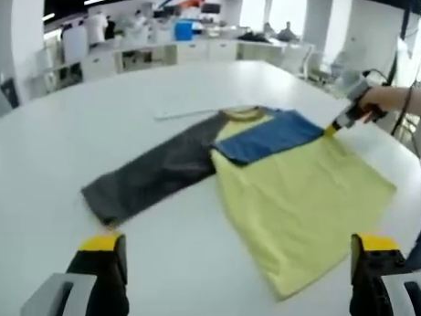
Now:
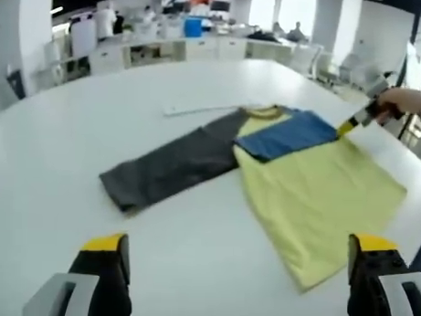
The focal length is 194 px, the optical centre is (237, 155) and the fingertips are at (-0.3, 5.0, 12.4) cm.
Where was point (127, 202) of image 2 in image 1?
[108, 215]
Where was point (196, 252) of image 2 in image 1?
[174, 261]
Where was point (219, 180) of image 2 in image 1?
[196, 187]
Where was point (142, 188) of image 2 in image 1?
[122, 199]
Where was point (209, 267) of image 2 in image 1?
[187, 275]
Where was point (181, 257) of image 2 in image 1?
[160, 266]
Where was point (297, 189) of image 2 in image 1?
[275, 193]
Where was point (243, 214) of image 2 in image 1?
[219, 221]
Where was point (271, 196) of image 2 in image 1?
[248, 202]
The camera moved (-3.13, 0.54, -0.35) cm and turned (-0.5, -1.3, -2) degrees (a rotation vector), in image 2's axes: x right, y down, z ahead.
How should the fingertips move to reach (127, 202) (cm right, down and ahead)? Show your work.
In image 1: (108, 215)
Lens distortion: too large to triangulate
Estimated depth ~ 24.9 cm
Right of the camera ~ -16.3 cm
Down from the camera ~ 7.0 cm
From the fingertips = (right, down, depth) - fingertips = (-16.3, 7.0, 24.9) - (-0.3, 5.0, 12.4) = (-16.0, 2.0, 12.5) cm
Would closing now pinch that exact spot? no
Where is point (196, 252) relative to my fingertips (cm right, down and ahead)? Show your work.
In image 1: (174, 261)
Lens distortion: too large to triangulate
Estimated depth ~ 21.7 cm
Right of the camera ~ -5.1 cm
Down from the camera ~ 12.1 cm
From the fingertips = (right, down, depth) - fingertips = (-5.1, 12.1, 21.7) - (-0.3, 5.0, 12.4) = (-4.8, 7.1, 9.3) cm
Would closing now pinch that exact spot? no
